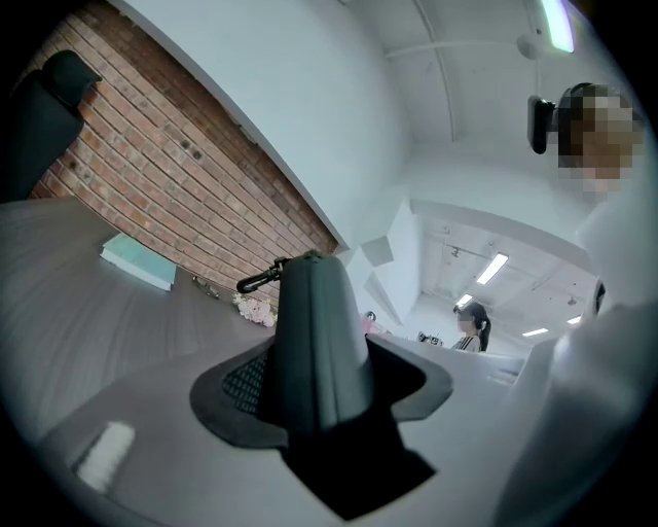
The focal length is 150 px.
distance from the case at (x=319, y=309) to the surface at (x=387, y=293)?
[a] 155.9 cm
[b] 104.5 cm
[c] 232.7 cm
[c] 232.7 cm
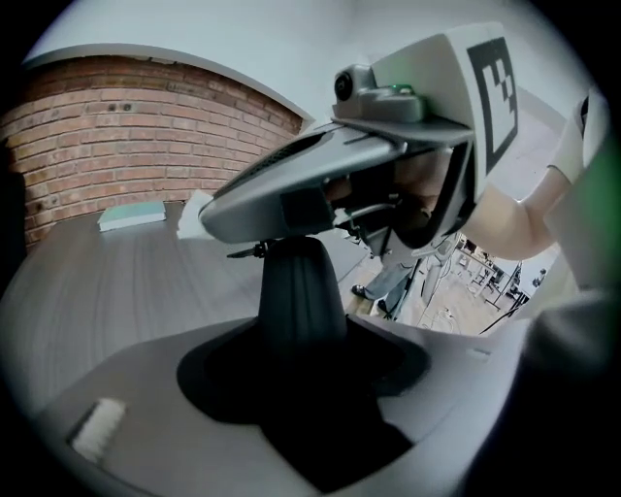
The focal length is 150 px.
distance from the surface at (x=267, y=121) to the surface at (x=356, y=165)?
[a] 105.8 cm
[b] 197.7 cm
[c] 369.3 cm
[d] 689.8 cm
[a] 105.8 cm
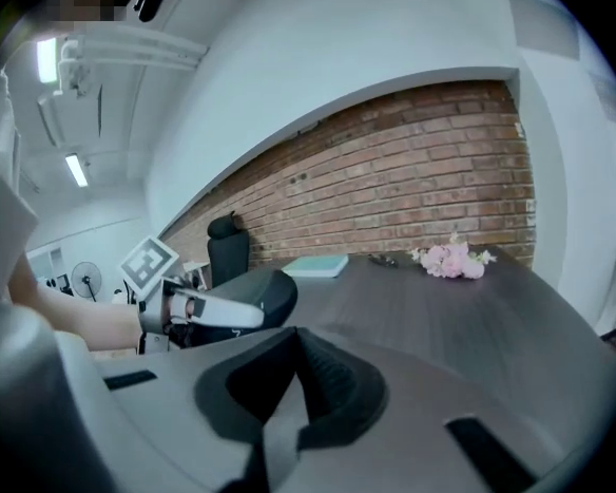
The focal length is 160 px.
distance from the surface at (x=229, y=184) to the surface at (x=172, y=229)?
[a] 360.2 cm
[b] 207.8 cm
[b] 207.8 cm
